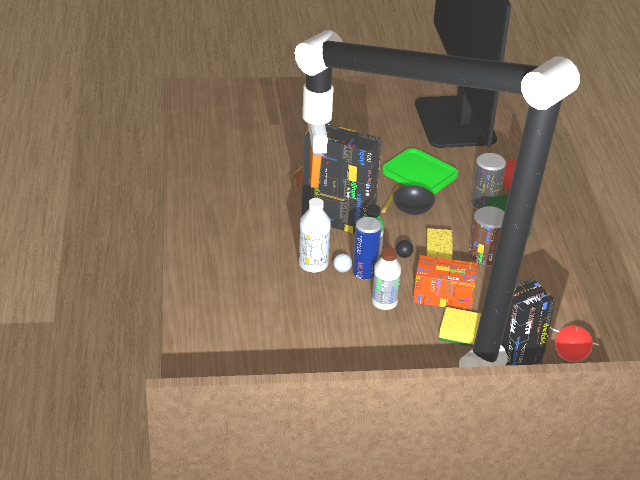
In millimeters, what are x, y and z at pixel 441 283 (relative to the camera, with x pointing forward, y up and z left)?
(2584, -89, -247)

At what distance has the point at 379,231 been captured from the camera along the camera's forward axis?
2610 millimetres

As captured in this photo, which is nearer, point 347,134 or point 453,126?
point 347,134

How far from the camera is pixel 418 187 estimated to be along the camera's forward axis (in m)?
2.900

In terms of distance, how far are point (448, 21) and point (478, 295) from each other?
828 millimetres

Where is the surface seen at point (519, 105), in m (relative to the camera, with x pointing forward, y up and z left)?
(4.554, 0.483, -0.716)

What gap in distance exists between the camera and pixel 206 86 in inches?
128.38

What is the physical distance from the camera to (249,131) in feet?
10.189

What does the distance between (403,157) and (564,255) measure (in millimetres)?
486

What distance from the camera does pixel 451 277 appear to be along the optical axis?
8.474 feet

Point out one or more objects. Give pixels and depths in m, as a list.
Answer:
- ball [342,263]: 2.671 m

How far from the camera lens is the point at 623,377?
2.098 metres

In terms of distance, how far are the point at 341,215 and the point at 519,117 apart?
6.126 feet

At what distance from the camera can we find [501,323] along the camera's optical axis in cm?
226.2

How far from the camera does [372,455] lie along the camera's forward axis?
2162 mm

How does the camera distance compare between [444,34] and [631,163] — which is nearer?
[444,34]

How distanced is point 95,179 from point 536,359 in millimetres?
2080

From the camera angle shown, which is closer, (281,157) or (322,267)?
(322,267)
